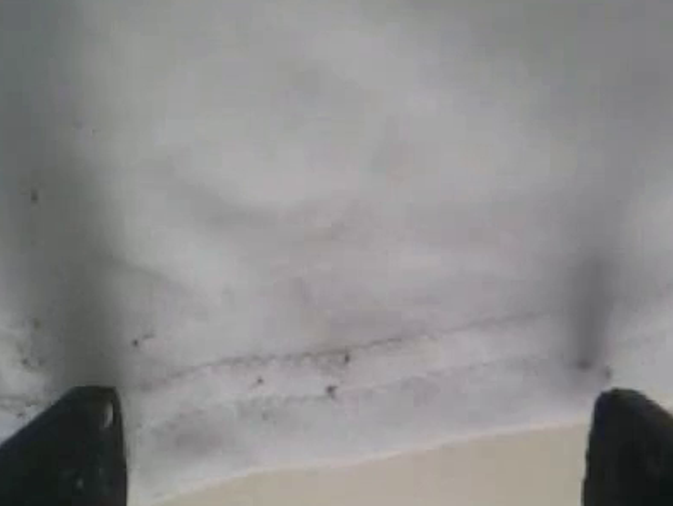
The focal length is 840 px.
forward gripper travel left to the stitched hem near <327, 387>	19 mm
